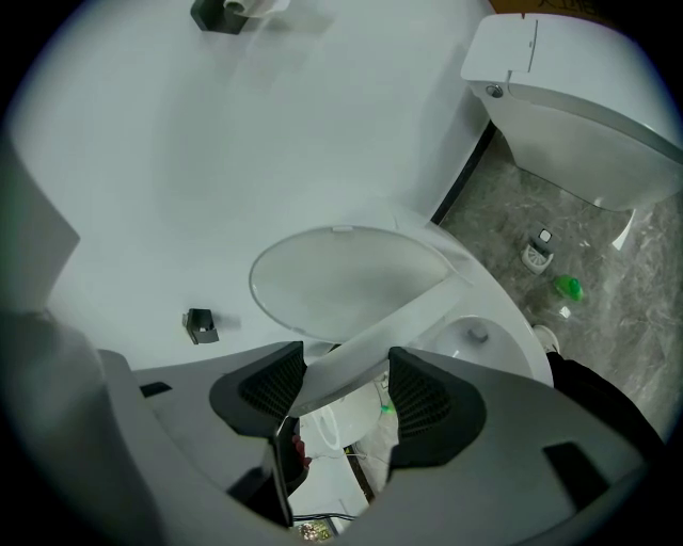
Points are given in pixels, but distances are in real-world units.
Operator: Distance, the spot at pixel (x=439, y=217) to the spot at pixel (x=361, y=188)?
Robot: 48.0 centimeters
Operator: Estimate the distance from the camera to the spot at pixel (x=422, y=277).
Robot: 33.7 centimeters
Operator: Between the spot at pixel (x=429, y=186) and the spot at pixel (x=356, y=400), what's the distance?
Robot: 123.3 centimeters
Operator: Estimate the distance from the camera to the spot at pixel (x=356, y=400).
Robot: 84.8 centimeters
